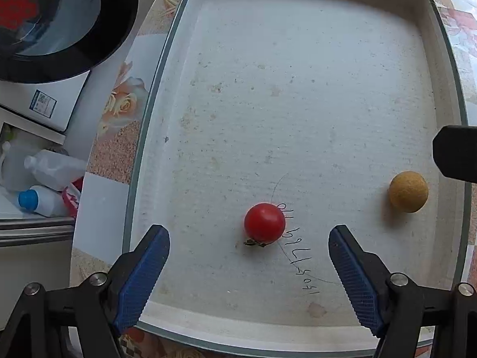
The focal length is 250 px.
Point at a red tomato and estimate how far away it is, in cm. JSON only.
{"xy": [265, 220], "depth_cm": 13.2}
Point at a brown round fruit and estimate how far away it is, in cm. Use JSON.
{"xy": [408, 188], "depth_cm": 12.8}
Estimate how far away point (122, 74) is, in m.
0.184
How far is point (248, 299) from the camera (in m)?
0.143
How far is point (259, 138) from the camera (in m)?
0.161
